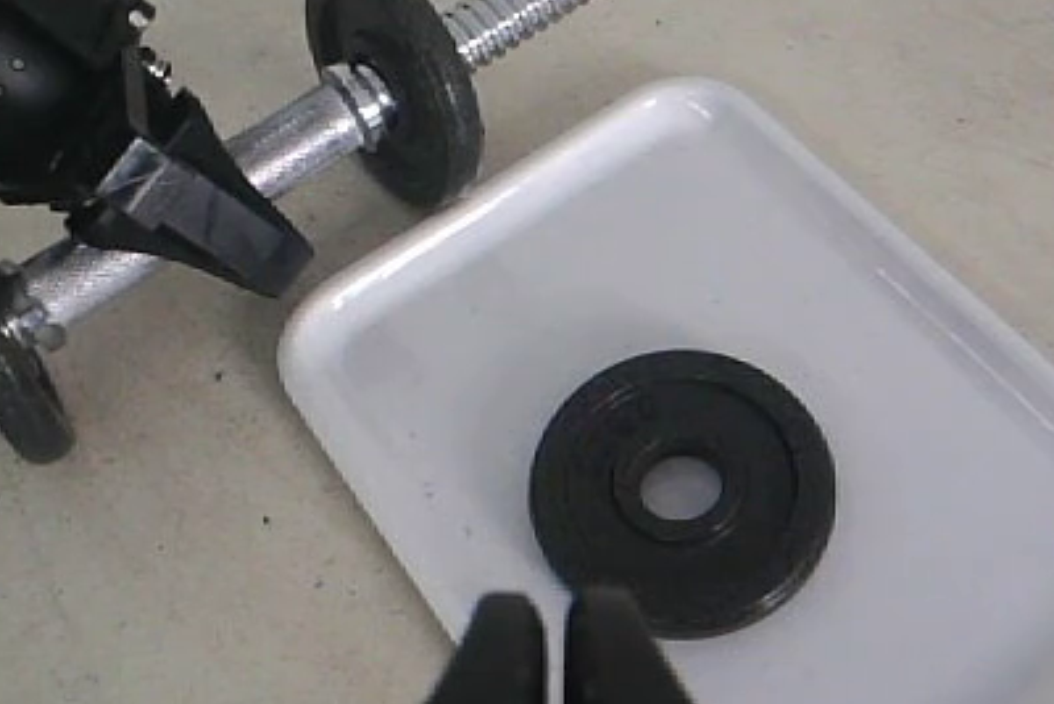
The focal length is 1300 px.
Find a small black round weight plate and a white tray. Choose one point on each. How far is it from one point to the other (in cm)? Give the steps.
Small black round weight plate: pixel (720, 570), depth ≈ 37.1 cm
White tray: pixel (1021, 578), depth ≈ 37.5 cm
Difference in the image plane ≈ 8.7 cm
Depth difference = 37.5 - 37.1 = 0.4 cm
Straight-line distance = sqrt(difference in the image plane^2 + depth difference^2) = sqrt(8.7^2 + 0.4^2) = 8.7 cm
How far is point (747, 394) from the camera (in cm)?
39.9
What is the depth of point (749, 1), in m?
0.51
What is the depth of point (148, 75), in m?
0.37
